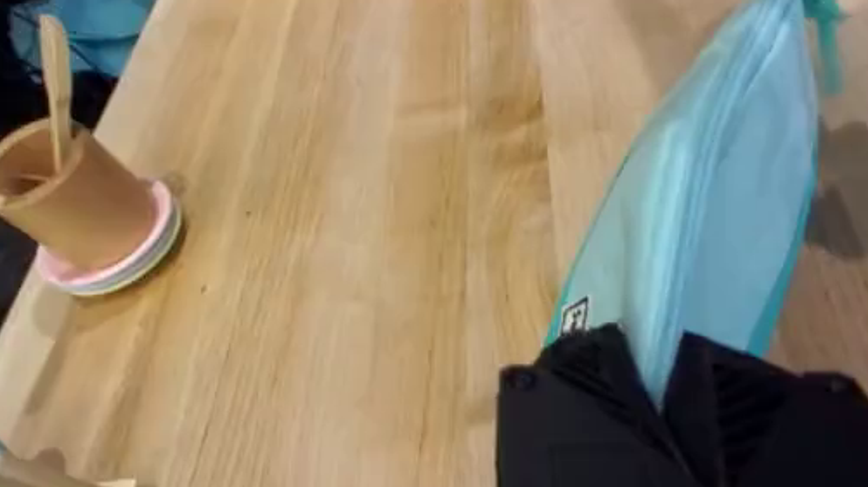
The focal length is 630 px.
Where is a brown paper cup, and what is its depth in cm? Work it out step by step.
Location: (85, 212)
Endpoints: (34, 236), (105, 150)
Apparent span = sqrt((105 - 34)**2 + (236 - 150)**2) = 112 px
Real span ~ 5.5 cm
Depth = focal length * real span / apparent span = 630 * 5.5 / 112 = 30.9 cm
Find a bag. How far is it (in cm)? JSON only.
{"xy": [671, 288], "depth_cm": 15.9}
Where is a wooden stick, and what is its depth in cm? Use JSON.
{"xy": [0, 463], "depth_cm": 22.6}
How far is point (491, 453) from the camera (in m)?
0.264
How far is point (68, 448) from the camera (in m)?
0.303
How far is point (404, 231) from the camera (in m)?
0.339
